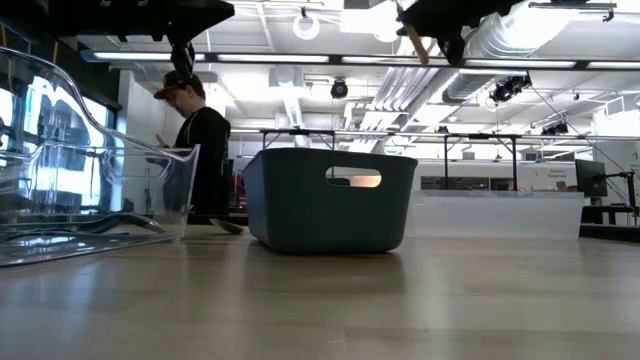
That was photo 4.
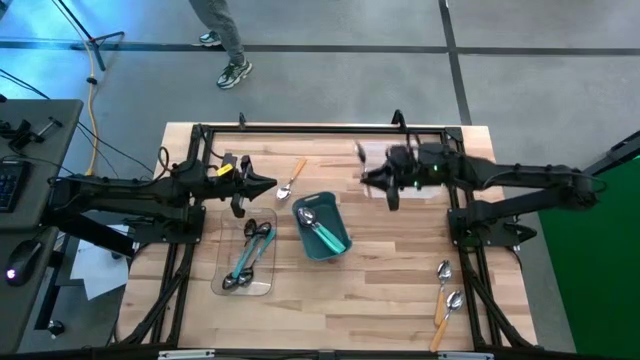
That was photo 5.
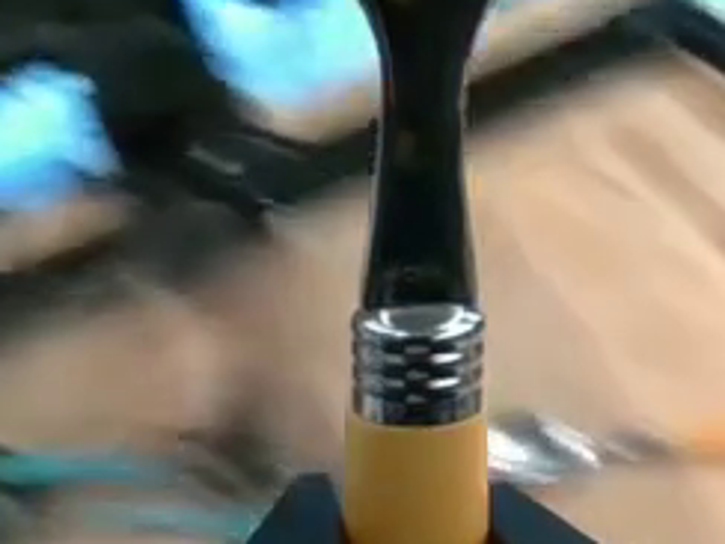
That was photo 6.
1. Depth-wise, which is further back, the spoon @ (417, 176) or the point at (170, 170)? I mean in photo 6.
The point at (170, 170).
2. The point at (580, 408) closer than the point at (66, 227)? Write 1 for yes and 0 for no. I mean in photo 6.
1
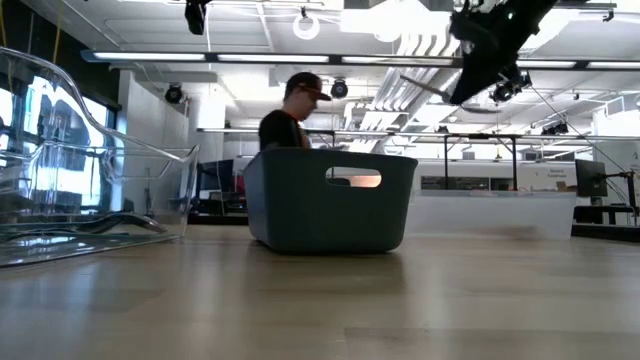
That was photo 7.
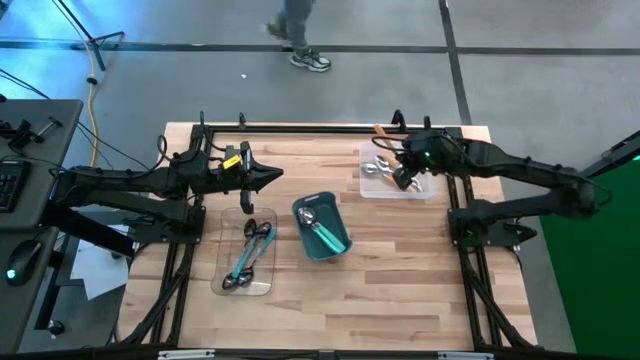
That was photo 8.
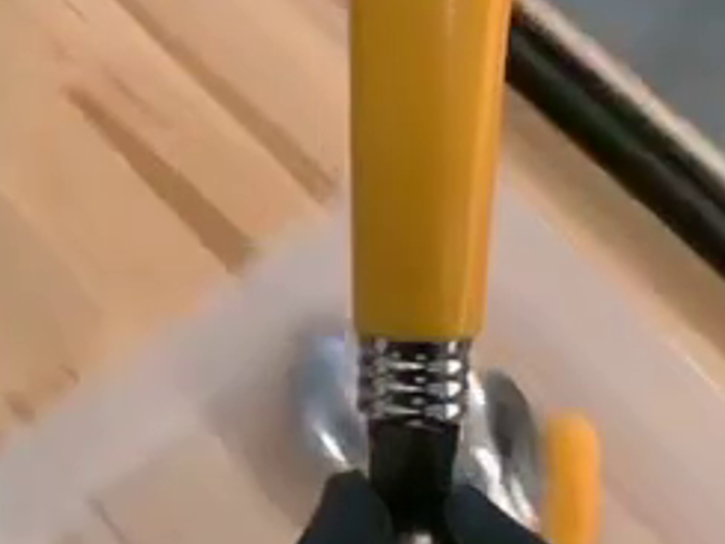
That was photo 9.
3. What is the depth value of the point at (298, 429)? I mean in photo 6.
517 mm.
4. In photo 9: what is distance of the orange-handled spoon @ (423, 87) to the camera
94 mm.
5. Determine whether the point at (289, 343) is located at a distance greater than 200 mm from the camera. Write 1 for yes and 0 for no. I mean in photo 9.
1
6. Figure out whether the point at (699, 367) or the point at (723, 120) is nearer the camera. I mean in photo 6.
The point at (699, 367).
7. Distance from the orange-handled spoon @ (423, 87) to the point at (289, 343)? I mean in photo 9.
251 mm.
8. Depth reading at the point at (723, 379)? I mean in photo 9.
348 mm.
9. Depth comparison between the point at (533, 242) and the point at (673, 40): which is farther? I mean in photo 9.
The point at (673, 40).
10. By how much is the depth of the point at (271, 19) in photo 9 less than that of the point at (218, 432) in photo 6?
128 mm.
